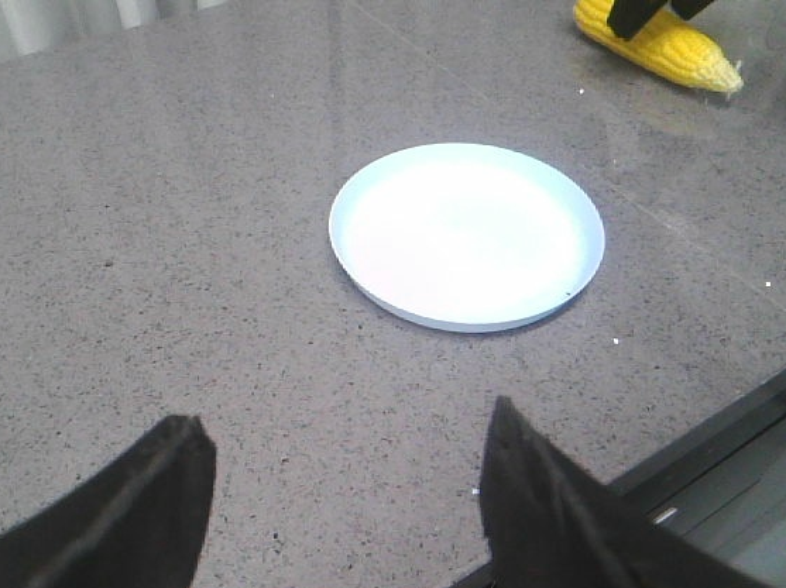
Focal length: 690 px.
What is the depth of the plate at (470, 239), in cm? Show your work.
Actual span ≈ 17.9 cm
Edge pixels: (330, 238), (603, 238)
Span in the image = 603 - 330 = 273 px
Depth = focal length × actual span / span in the image = 690 × 17.9 / 273 = 45.2 cm
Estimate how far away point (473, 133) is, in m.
0.569
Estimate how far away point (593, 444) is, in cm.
36.8
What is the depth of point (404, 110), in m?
0.596
